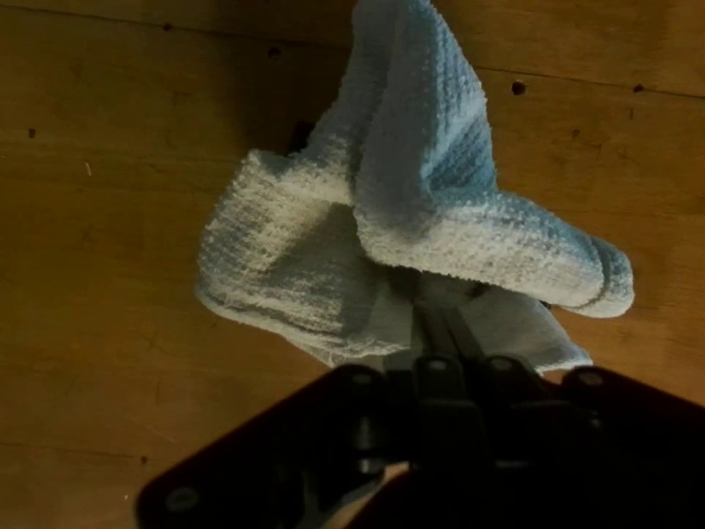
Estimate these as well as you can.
Using depth, how far is the spot at pixel (17, 438) from the spot at pixel (157, 390)?
[A] 4.5 cm
[B] 7.1 cm
[C] 11.3 cm
=> [C] 11.3 cm
Depth estimate for the spot at pixel (17, 438), please.
[A] 18.8 cm
[B] 82.5 cm
[C] 173.0 cm
[D] 39.4 cm
=> [D] 39.4 cm
How far into the scene is the spot at pixel (49, 168), counting from the camera?
[A] 35.7 cm
[B] 20.8 cm
[C] 61.4 cm
=> [A] 35.7 cm
Can you tell how far the spot at pixel (276, 373) is from the camera?
[A] 38.7 cm
[B] 60.3 cm
=> [A] 38.7 cm
Using depth, how far is the spot at pixel (548, 73) from the spot at pixel (109, 144)?
[A] 14.2 cm
[B] 29.2 cm
[C] 20.4 cm
=> [B] 29.2 cm
distance from camera to the spot at pixel (548, 73)?
[A] 21.2 cm
[B] 35.2 cm
[C] 97.2 cm
[D] 58.5 cm
=> [B] 35.2 cm
